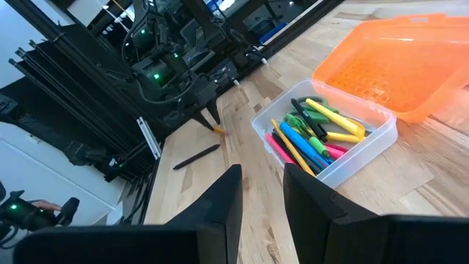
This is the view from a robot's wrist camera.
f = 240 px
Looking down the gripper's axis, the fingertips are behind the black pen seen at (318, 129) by 21.8 centimeters.
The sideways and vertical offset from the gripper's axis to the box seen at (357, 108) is 14.4 centimeters to the right and 2.5 centimeters down.
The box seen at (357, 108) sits 25.3 centimeters from the gripper's fingertips.
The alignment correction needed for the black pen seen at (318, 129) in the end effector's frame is 9.9 centimeters to the right and 5.7 centimeters down.
